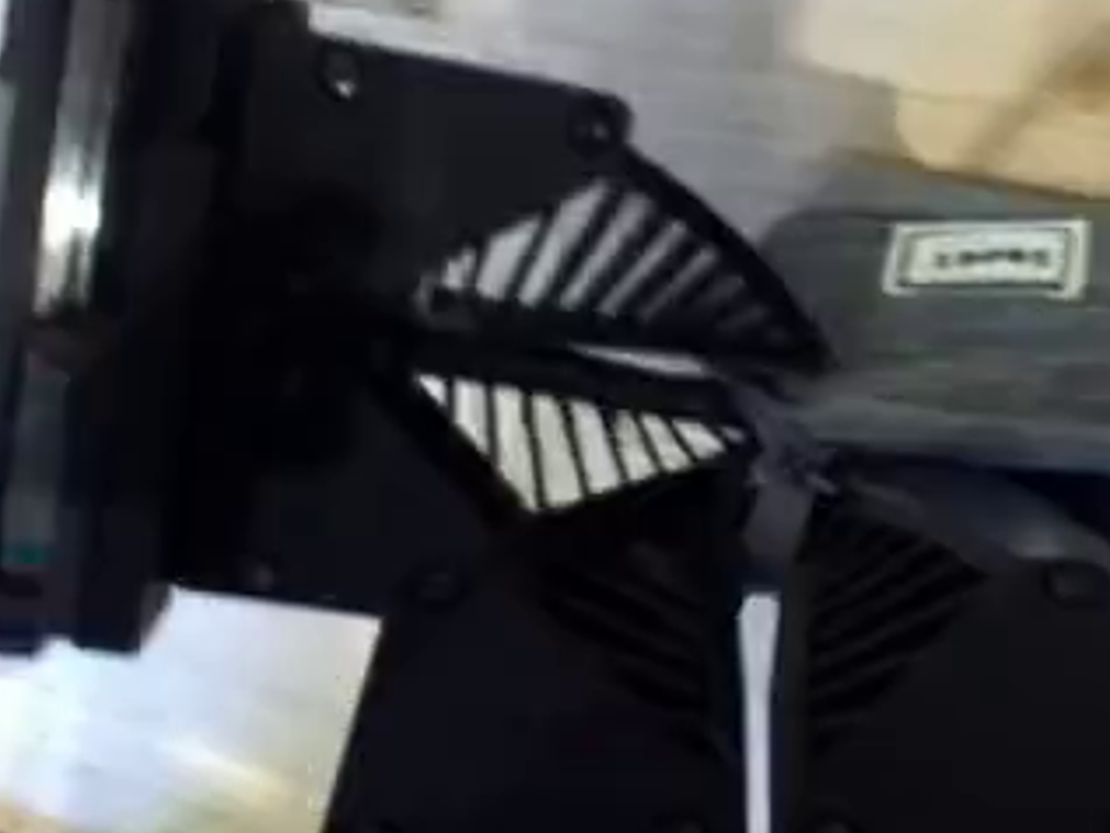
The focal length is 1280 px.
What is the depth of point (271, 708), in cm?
38.6
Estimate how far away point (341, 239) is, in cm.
17.8
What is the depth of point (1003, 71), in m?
0.283
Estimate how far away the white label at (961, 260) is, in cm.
23.0
